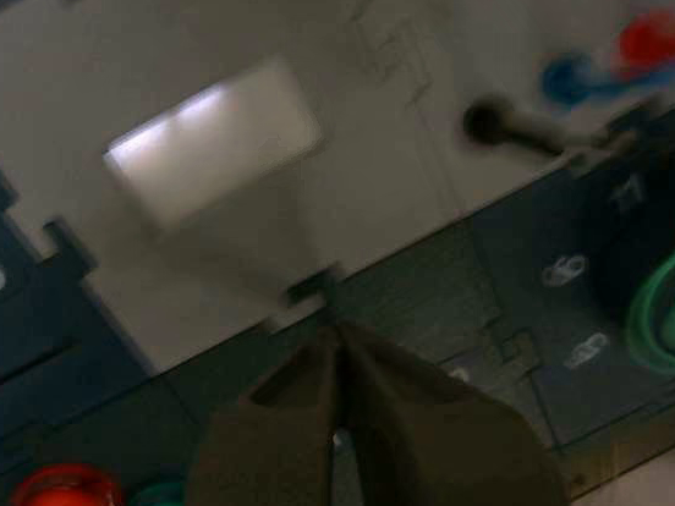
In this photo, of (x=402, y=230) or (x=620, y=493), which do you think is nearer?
(x=402, y=230)

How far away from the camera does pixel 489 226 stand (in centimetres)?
15.3

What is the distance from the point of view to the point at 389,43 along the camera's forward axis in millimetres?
127

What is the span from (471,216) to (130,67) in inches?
3.81

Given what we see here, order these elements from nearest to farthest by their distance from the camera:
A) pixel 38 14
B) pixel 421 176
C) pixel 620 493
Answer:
pixel 38 14 < pixel 421 176 < pixel 620 493

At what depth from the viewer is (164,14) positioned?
0.387 feet

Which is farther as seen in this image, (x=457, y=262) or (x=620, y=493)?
(x=620, y=493)

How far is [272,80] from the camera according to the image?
0.412 feet

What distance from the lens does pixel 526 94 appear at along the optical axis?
13.9cm

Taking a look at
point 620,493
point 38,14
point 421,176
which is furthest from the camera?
point 620,493

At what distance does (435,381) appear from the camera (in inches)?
3.23

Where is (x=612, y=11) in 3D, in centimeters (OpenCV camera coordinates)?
(6.9, -6.1, 13.5)

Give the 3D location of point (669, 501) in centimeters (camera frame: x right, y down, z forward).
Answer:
(27.5, 20.7, 45.4)

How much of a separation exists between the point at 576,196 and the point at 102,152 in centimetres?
12.9

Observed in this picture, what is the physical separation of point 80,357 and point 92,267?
2.9cm

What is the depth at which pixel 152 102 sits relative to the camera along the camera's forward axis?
0.12 meters

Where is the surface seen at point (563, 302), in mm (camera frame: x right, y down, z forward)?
(70, 15, 168)

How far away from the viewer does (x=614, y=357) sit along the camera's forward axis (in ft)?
0.59

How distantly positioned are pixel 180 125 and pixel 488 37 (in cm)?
7.8

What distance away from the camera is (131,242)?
0.14m

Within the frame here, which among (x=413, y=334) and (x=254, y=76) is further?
(x=413, y=334)

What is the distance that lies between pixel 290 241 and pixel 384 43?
55 millimetres

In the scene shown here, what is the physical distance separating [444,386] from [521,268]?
9.1cm
